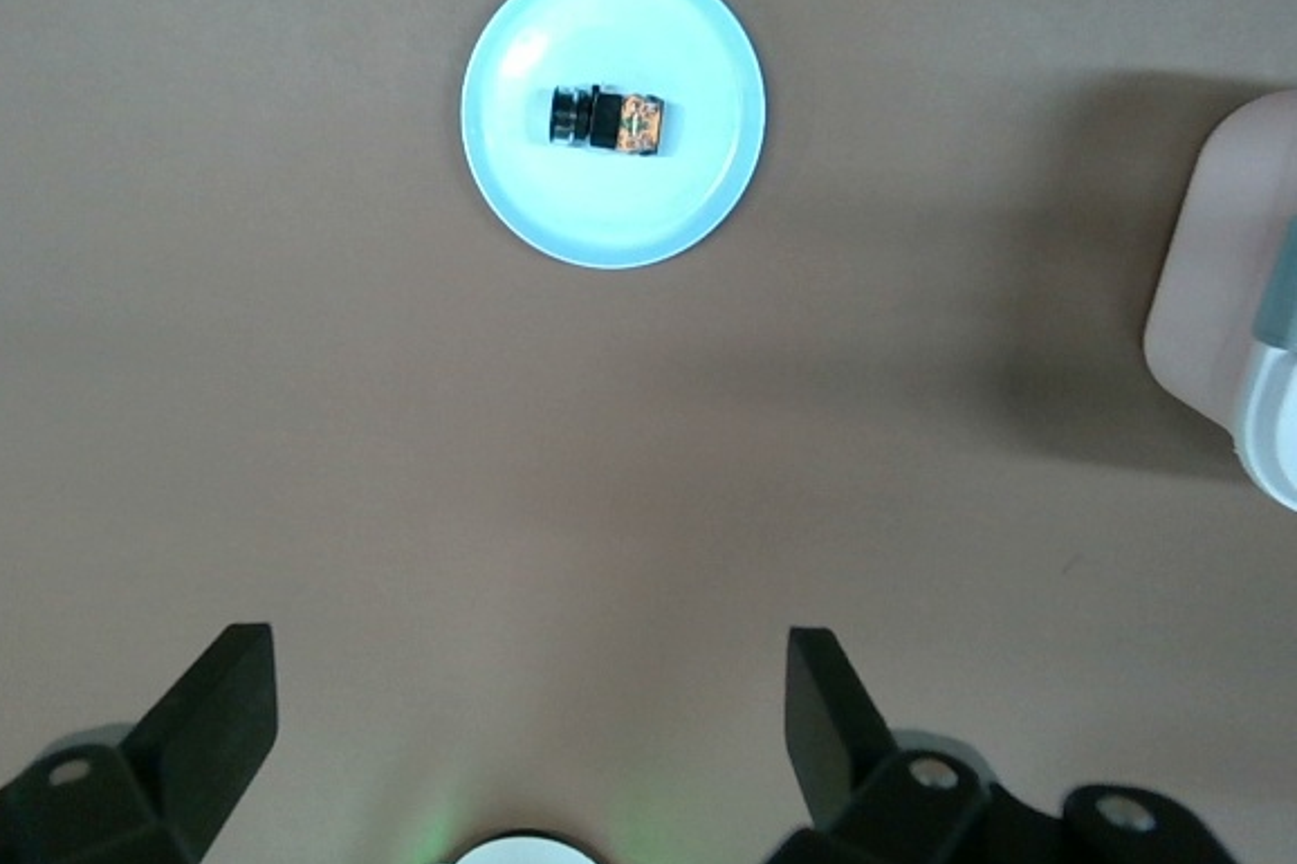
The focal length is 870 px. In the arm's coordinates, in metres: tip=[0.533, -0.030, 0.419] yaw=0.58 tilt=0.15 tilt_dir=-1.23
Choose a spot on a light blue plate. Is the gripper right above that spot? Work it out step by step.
Light blue plate: at (627, 23)
Spot straight below the gripper: (592, 290)
Offset right in the image ~ 0.024 m
Offset up in the image ~ 0.167 m
Image right, in the arm's axes = (cos(yaw), sin(yaw)) = (cos(0.58), sin(0.58)) = (0.836, 0.548)
Image up, in the arm's axes = (-sin(yaw), cos(yaw)) = (-0.548, 0.836)
Move = offset right * image right + offset up * image up = 0.024 * (0.836, 0.548) + 0.167 * (-0.548, 0.836) = (-0.071, 0.153) m
Target = tip + move = (0.533, -0.030) + (-0.071, 0.153) = (0.462, 0.123) m
Length of the move = sqrt((-0.071)**2 + 0.153**2) = 0.169 m
Lined up (within 0.02 m)? 0.169 >= 0.02, so no
